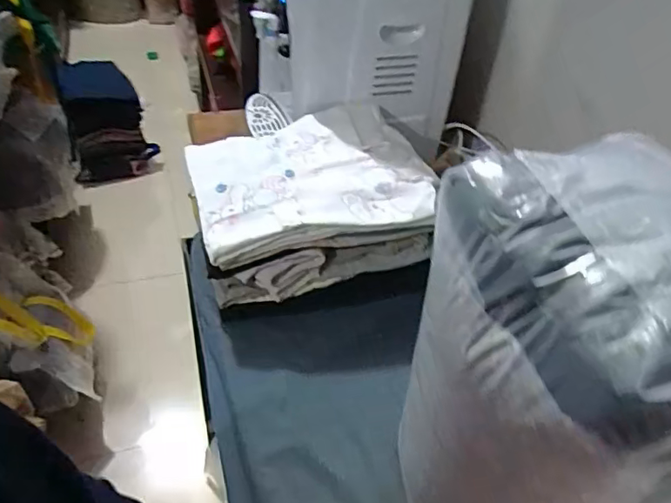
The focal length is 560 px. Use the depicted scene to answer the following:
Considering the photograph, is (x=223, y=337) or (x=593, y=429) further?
(x=223, y=337)

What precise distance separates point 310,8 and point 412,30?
16.8 centimetres

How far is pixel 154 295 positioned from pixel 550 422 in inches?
69.45

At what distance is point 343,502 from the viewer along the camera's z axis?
0.583m

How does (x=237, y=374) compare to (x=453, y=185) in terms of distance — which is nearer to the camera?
(x=453, y=185)

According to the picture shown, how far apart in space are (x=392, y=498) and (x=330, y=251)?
0.316 meters

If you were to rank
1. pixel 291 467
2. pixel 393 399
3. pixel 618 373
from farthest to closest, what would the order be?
pixel 393 399 → pixel 291 467 → pixel 618 373

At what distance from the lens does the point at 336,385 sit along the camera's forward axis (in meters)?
0.704

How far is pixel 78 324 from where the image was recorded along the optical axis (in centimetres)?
144.5

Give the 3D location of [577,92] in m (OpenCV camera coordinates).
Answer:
(0.613, -0.402, 1.402)

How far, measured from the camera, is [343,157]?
81.1cm

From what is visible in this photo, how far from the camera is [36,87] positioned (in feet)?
5.254

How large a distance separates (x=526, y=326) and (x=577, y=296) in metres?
0.035

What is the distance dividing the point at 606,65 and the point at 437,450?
1194 mm

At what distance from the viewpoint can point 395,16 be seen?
2.745ft

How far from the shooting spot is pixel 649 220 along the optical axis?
325 mm

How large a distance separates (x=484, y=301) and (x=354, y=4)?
625 millimetres

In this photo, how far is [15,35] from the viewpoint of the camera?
1452 mm

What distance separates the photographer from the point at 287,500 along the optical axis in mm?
598

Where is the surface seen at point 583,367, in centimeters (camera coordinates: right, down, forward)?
(13.1, 6.1, 29.3)

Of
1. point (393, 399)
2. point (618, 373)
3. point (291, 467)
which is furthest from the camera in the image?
point (393, 399)

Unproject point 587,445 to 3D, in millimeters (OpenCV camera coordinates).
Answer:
(134, 103, 295)

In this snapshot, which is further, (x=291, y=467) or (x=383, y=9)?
(x=383, y=9)
